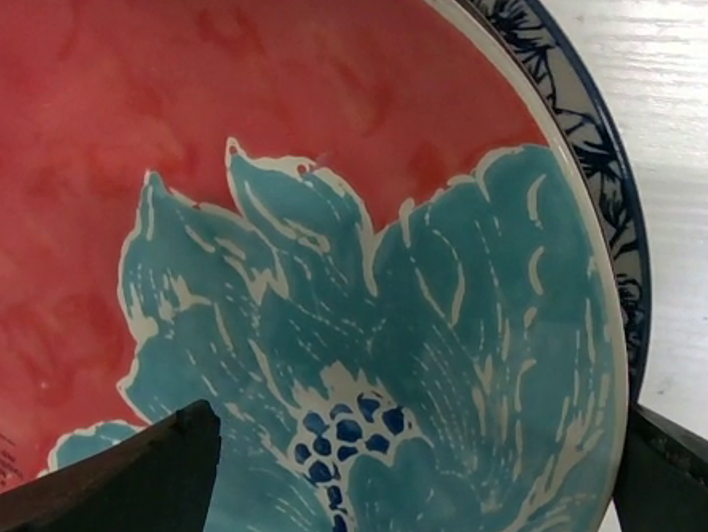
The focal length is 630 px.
Align with the plate located at [236, 167]: left or right? Answer in a sentence.
=> Relative to the end effector, the plate located at [236, 167] falls on the left.
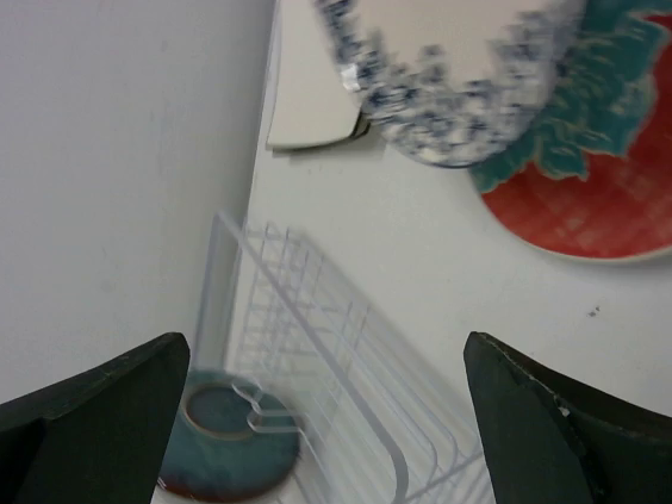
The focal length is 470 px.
Align with the rack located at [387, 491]: left or right? Answer in a sentence.
=> Relative to the end effector, the rack falls on the right.
